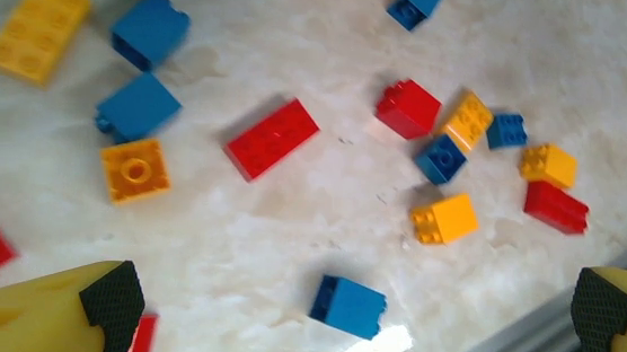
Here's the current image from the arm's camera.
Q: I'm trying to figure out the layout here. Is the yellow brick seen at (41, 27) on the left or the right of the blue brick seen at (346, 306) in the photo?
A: Left
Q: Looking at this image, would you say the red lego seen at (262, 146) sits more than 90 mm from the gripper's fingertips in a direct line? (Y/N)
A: Y
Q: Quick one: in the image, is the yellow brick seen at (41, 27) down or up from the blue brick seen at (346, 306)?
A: Up
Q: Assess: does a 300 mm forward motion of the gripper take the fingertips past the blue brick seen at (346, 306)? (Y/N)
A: Y
